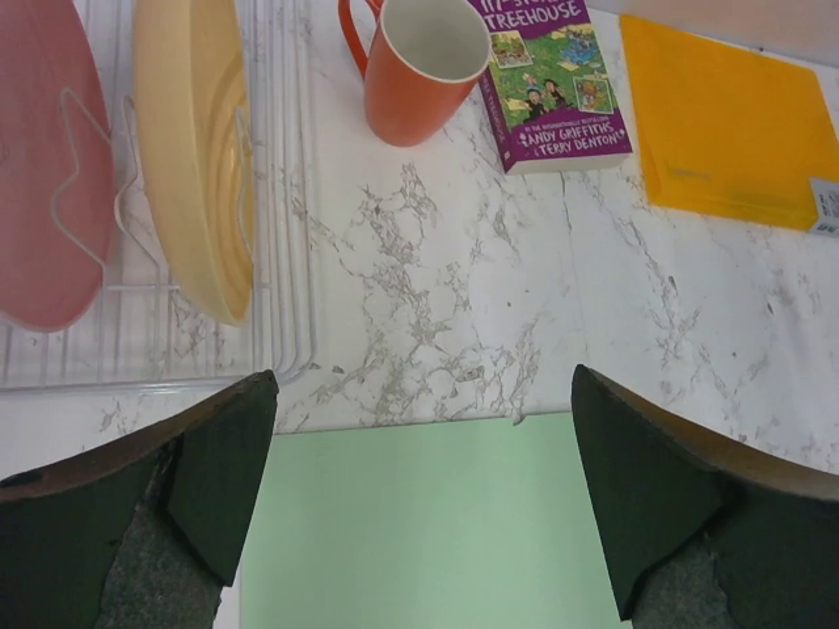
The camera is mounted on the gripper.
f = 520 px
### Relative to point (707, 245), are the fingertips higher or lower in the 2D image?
Lower

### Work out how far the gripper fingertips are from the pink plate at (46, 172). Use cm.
Approximately 23.8 centimeters

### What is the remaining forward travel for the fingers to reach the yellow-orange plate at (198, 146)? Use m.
Approximately 0.094 meters

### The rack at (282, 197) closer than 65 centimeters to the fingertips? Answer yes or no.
Yes

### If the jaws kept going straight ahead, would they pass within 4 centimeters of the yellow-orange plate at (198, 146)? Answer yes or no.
No

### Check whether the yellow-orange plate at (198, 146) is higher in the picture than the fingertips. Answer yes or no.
Yes

